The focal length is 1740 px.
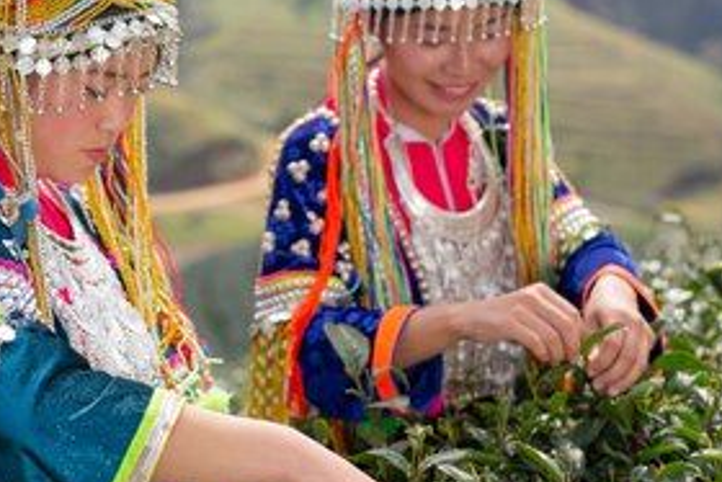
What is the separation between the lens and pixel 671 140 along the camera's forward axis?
4247cm

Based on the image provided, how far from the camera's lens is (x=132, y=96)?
1.93 m

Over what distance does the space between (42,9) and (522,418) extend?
2.61 ft

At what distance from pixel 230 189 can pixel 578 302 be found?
1338 inches

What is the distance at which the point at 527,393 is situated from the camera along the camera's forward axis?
237 cm

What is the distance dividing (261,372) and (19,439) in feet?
2.87

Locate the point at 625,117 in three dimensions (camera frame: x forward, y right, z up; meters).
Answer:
(42.72, 6.43, 3.02)

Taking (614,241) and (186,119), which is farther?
(186,119)

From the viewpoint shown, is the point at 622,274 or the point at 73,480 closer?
the point at 73,480

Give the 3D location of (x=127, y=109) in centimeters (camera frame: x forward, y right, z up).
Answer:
(190, -26, 14)

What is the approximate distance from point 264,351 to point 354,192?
0.27 metres

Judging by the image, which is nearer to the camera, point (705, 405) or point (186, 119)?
point (705, 405)

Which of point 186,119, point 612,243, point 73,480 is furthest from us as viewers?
point 186,119

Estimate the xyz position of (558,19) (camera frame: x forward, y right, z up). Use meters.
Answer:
(46.64, 5.26, 5.92)

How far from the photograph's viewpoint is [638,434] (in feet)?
7.08

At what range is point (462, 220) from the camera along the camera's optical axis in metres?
2.62

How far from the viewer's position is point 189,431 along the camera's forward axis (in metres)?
1.68

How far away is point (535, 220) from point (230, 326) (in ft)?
57.8

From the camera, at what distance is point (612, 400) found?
7.09 ft

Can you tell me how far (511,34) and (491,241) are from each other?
0.31 m

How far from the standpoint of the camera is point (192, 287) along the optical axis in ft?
92.6

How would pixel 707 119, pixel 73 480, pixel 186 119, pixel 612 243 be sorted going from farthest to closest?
pixel 707 119 → pixel 186 119 → pixel 612 243 → pixel 73 480

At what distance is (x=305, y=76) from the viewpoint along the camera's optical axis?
44301mm
